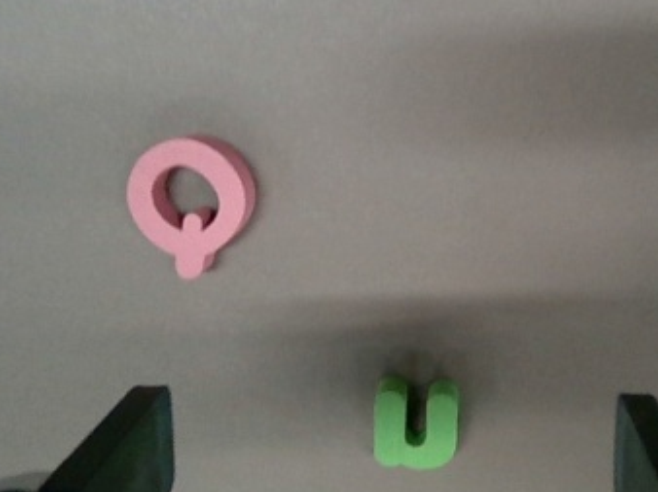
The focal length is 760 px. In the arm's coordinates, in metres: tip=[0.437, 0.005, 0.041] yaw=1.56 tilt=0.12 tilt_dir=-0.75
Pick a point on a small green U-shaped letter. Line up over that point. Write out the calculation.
Small green U-shaped letter: pixel (411, 448)
Spot straight below the gripper: (419, 335)
Error right in the picture ~ -0.003 m
Error up in the picture ~ -0.030 m
Picture right, in the arm's axes = (cos(yaw), sin(yaw)) = (cos(1.56), sin(1.56)) = (0.011, 1.000)
Picture up, in the arm's axes = (-sin(yaw), cos(yaw)) = (-1.000, 0.011)
Move = error right * picture right + error up * picture up = -0.003 * (0.011, 1.000) + (-0.030) * (-1.000, 0.011) = (0.030, -0.003) m
Goal = tip + move = (0.437, 0.005) + (0.030, -0.003) = (0.467, 0.002) m
Distance to move = sqrt(0.030**2 + (-0.003)**2) = 0.030 m
Lined up to begin with (within 0.02 m)? 0.030 >= 0.02, so no
